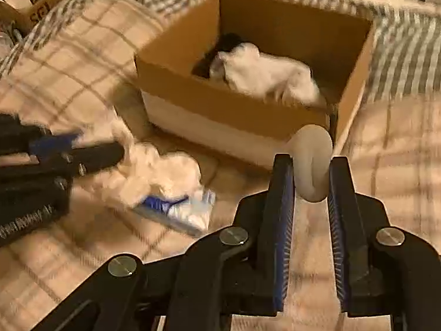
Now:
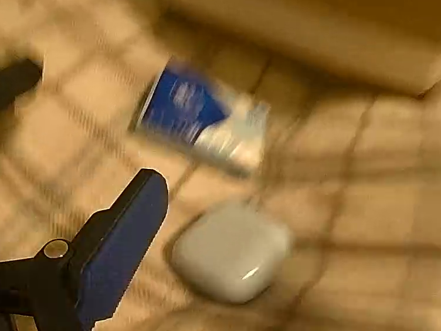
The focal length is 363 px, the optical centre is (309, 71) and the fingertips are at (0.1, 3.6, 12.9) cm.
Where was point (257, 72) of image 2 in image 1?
[213, 168]
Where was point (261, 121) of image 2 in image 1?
[211, 201]
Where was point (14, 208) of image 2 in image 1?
[58, 250]
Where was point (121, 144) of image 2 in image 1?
[123, 214]
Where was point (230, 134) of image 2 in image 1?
[189, 209]
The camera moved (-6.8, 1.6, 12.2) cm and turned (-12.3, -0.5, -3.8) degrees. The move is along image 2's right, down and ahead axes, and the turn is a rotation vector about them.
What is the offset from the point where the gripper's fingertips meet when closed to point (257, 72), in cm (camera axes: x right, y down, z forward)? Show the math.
Same point in image 1: (213, 168)
Lens distortion: too large to triangulate
Depth by eye: about 27.9 cm
Right of the camera = (x - centre x) * depth / focal length = (257 - 309) * 27.9 / 363 = -4.0 cm
Down from the camera = (y - centre y) * depth / focal length = (72 - 71) * 27.9 / 363 = 0.1 cm
Offset = (right, down, depth) - fingertips = (-4.0, 0.1, 27.9) - (0.1, 3.6, 12.9) = (-4.1, -3.5, 15.0) cm
Would the fingertips close on that exact spot? no
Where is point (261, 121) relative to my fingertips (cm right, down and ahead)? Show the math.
Same point in image 1: (211, 201)
Lens distortion: too large to triangulate
Depth by eye: about 22.3 cm
Right of the camera = (x - centre x) * depth / focal length = (261 - 309) * 22.3 / 363 = -2.9 cm
Down from the camera = (y - centre y) * depth / focal length = (121 - 71) * 22.3 / 363 = 3.1 cm
Offset = (right, down, depth) - fingertips = (-2.9, 3.1, 22.3) - (0.1, 3.6, 12.9) = (-3.0, -0.5, 9.4) cm
Would the fingertips close on that exact spot? no
